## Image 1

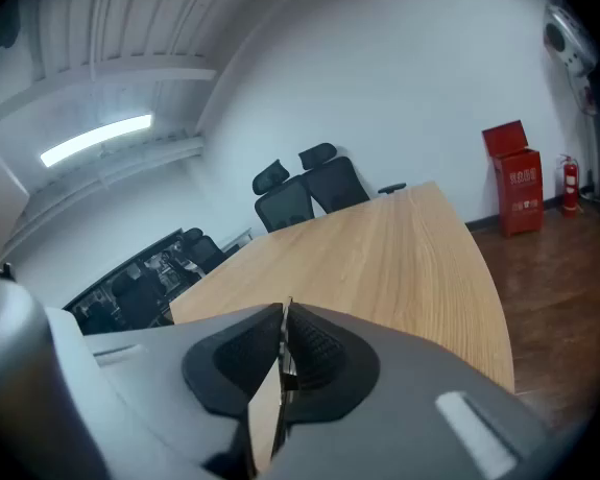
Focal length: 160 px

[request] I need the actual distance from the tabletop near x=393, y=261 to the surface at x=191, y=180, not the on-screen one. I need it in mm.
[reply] about 2786 mm
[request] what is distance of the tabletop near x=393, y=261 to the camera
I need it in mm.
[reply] about 256 mm
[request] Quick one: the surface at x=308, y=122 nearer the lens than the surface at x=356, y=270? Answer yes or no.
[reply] no
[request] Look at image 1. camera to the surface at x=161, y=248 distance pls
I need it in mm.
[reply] about 1840 mm
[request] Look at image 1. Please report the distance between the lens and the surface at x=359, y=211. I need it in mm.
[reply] about 549 mm
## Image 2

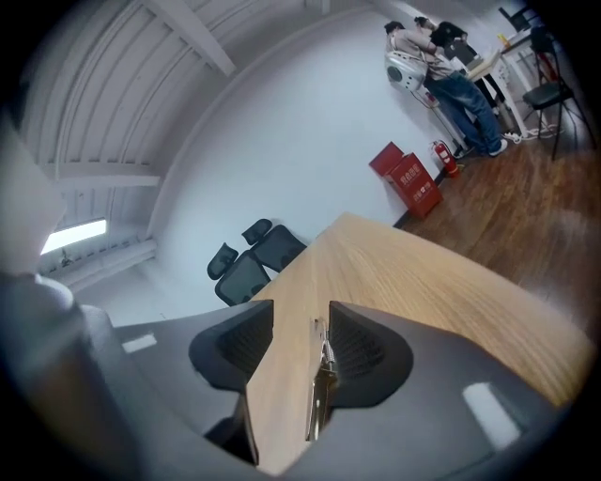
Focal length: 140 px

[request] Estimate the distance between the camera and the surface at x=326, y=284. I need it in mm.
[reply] about 288 mm
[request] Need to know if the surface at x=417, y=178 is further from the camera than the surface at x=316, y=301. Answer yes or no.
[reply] yes
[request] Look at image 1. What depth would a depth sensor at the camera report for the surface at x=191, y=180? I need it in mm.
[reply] about 2073 mm
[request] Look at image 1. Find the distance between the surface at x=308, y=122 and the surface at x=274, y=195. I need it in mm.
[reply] about 656 mm
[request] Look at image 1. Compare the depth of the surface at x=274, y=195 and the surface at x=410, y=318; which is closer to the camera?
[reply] the surface at x=410, y=318
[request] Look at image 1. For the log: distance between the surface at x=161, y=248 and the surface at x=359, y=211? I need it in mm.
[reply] about 2598 mm
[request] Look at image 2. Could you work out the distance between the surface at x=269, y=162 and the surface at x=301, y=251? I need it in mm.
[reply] about 837 mm
